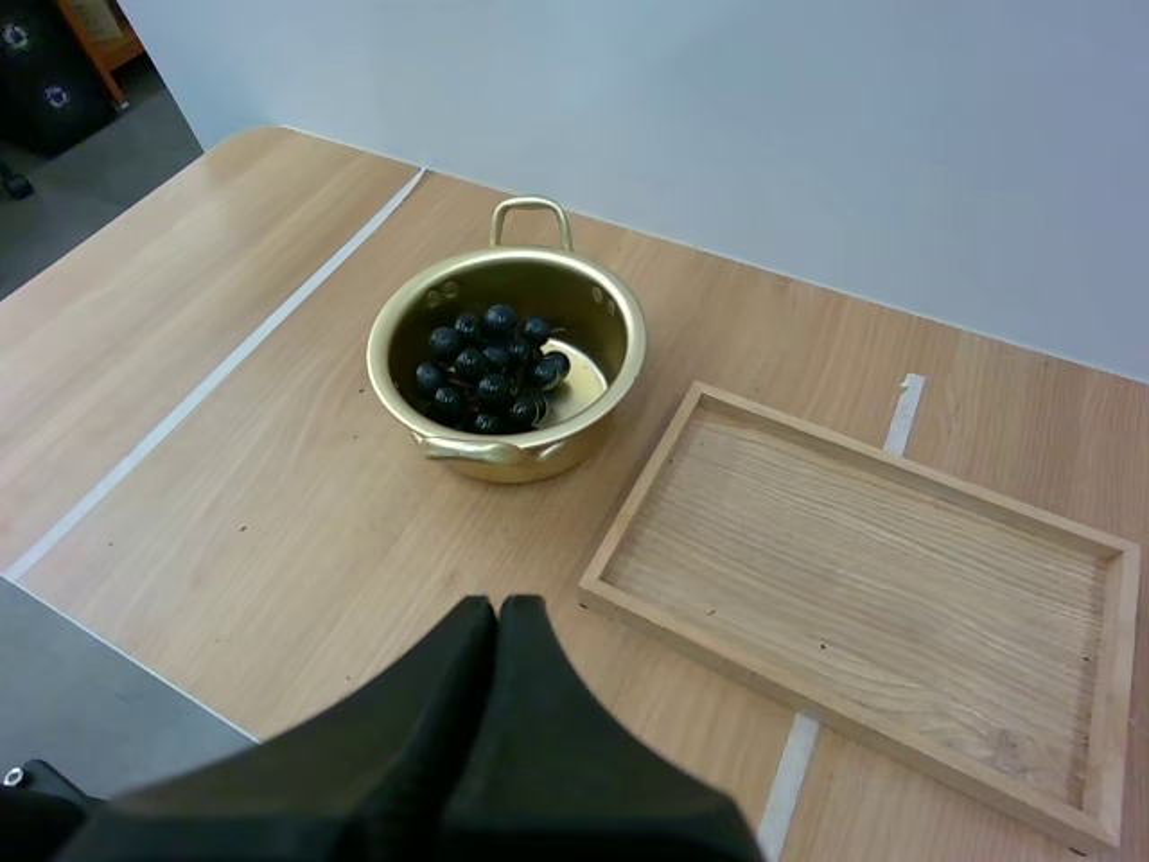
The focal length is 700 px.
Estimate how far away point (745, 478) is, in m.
0.425
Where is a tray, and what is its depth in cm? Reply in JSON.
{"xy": [943, 620], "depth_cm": 37.0}
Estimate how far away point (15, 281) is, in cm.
161.7
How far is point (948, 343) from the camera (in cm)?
49.4
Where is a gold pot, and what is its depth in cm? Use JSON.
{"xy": [593, 309], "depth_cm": 46.4}
